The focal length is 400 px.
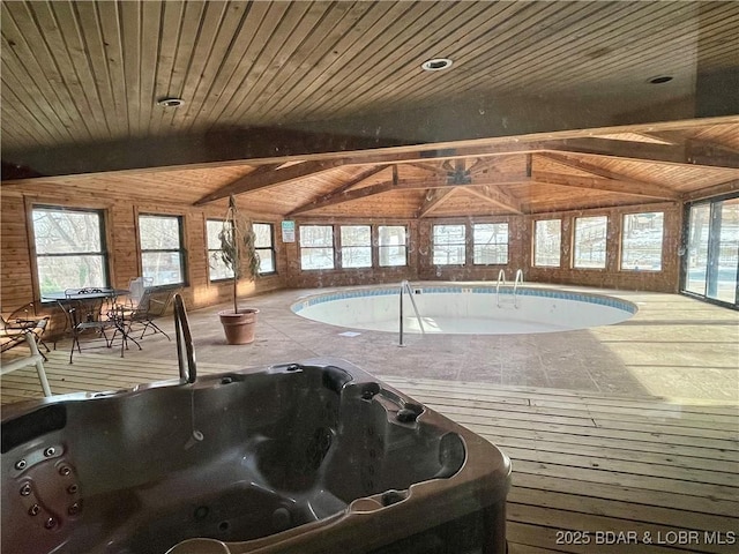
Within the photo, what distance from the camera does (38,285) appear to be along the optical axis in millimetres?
5004

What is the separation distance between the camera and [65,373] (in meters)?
3.80

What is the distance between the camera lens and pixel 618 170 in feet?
24.0

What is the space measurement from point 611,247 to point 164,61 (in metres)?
8.91

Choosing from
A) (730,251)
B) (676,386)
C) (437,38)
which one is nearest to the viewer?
(437,38)

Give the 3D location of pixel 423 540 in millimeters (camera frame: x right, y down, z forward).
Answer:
(164, 806, 1227)

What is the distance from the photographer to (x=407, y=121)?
9.94ft

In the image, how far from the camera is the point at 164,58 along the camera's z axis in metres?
2.03

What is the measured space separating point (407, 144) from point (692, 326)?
14.8 feet

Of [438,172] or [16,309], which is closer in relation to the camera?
[16,309]

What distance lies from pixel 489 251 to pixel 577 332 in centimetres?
591

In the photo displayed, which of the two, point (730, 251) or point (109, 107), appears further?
point (730, 251)

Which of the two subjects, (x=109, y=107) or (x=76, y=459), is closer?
(x=76, y=459)

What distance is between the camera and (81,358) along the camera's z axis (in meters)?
4.32

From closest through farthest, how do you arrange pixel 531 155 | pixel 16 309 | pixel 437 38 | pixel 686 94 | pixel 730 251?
pixel 437 38
pixel 686 94
pixel 16 309
pixel 730 251
pixel 531 155

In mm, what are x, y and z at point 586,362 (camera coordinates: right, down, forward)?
(1985, 789, 3682)

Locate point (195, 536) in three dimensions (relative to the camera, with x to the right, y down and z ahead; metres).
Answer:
(-0.88, 1.31, 2.03)

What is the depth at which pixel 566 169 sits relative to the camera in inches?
320

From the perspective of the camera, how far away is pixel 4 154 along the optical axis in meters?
3.97

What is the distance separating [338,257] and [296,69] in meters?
8.20

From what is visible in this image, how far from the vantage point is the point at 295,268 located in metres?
10.0

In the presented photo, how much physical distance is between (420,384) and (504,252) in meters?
7.92

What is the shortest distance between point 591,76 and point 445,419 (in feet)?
7.34
